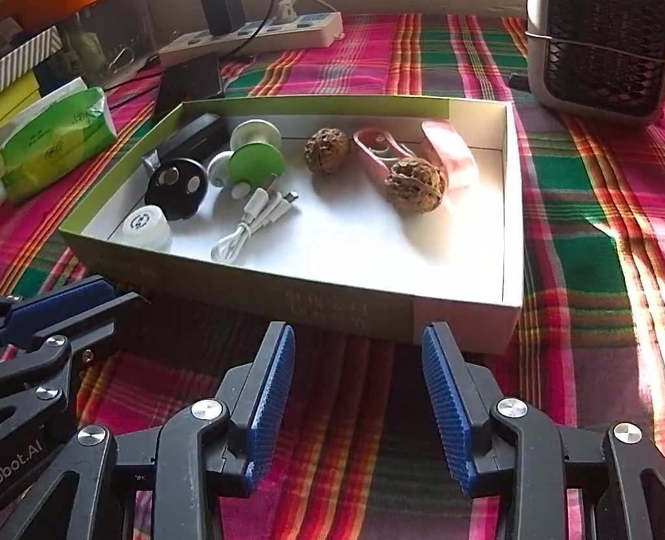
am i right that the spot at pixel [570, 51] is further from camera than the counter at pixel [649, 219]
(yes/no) Yes
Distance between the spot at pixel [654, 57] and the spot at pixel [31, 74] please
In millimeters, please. About 683 mm
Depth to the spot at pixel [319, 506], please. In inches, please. About 4.9 in
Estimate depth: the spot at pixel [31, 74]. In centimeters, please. About 38.0 cm
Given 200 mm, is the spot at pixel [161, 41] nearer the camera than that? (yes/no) No
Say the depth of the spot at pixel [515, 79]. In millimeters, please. About 290 mm
